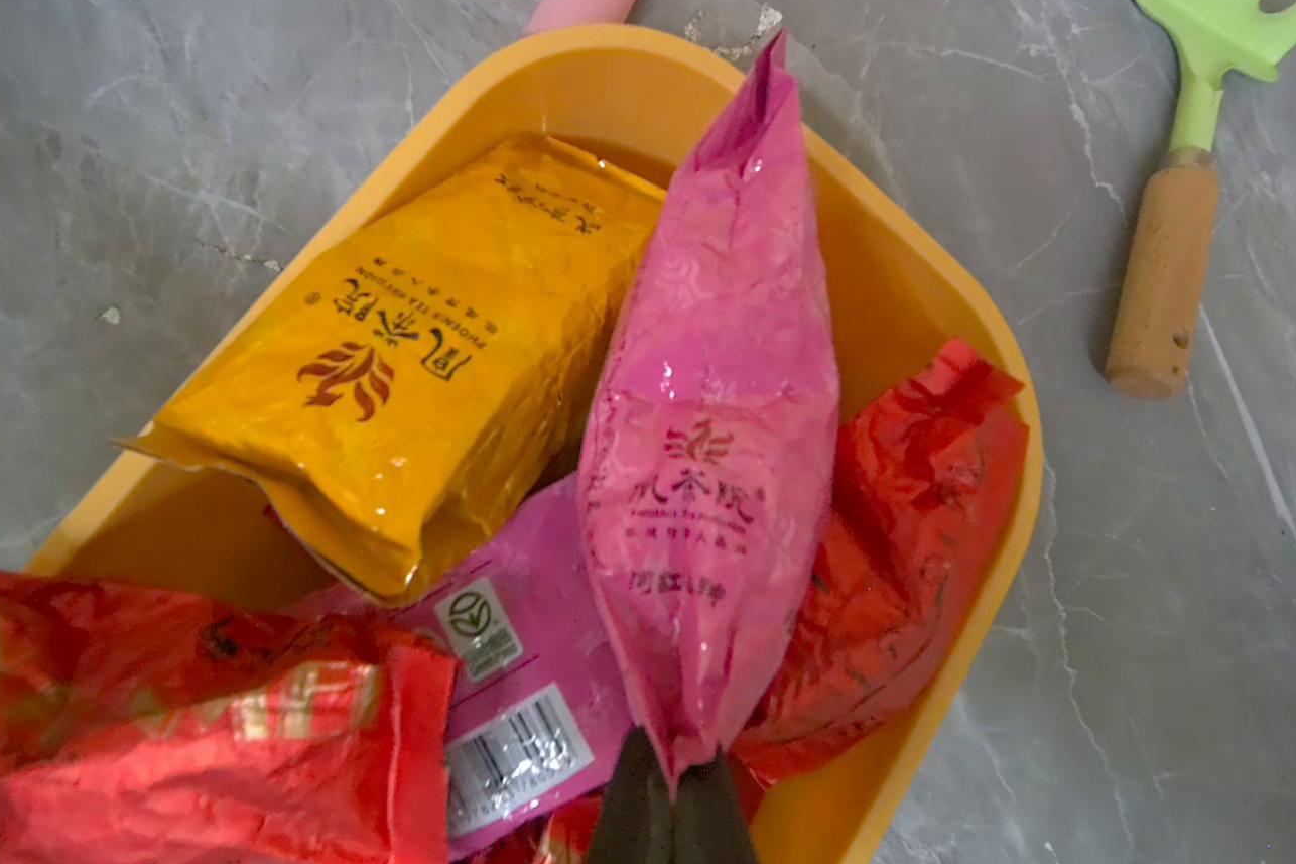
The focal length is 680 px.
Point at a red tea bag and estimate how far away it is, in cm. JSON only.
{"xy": [935, 446], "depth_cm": 12.8}
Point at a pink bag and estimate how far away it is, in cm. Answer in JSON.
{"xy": [714, 416], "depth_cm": 9.9}
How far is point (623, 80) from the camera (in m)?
0.162
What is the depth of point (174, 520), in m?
0.137
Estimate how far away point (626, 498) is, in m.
0.094
